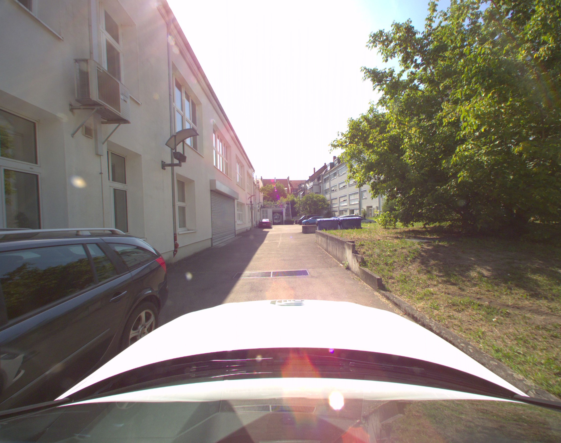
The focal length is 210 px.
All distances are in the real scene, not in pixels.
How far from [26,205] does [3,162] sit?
94 cm

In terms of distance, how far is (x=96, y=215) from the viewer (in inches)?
168

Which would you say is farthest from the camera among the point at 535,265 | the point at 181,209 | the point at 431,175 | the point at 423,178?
the point at 181,209

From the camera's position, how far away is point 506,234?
564 cm

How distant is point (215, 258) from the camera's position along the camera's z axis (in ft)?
27.9

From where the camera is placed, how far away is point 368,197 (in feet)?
118

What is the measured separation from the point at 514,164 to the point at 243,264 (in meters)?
7.21

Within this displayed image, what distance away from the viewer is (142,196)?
5.77 metres

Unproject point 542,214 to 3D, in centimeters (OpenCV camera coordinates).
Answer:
(588, -14, 477)

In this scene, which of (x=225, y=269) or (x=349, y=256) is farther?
(x=225, y=269)

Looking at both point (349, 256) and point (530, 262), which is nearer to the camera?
point (530, 262)

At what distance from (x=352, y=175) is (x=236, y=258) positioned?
592 cm

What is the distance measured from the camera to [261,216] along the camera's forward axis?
4755 cm

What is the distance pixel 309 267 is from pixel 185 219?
6.29 m

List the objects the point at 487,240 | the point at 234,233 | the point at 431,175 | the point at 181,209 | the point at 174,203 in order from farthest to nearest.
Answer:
the point at 234,233 > the point at 181,209 > the point at 174,203 > the point at 431,175 > the point at 487,240

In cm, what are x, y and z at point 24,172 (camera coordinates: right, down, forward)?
(-425, -77, 343)

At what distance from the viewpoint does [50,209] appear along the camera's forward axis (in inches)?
146

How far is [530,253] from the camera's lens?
4.16 m

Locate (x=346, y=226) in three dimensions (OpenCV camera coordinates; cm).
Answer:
(351, 37, 1186)

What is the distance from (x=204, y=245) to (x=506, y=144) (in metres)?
11.1

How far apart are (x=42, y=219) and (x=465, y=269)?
7.73 m

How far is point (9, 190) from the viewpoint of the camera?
323cm
